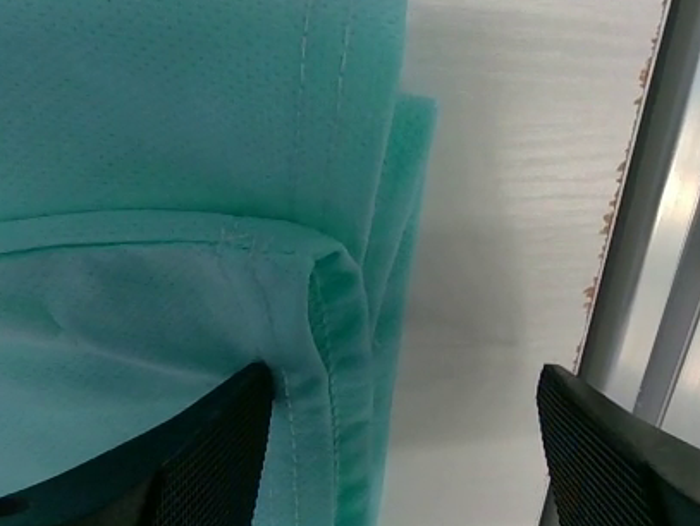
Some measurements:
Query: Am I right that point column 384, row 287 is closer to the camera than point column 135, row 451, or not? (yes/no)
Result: No.
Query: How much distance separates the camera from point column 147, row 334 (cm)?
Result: 13.9 centimetres.
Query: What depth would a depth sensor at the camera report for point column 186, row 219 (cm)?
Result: 12.9 centimetres.
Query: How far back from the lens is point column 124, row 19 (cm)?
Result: 11.2 centimetres.
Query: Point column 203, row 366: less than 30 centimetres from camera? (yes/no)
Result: Yes.
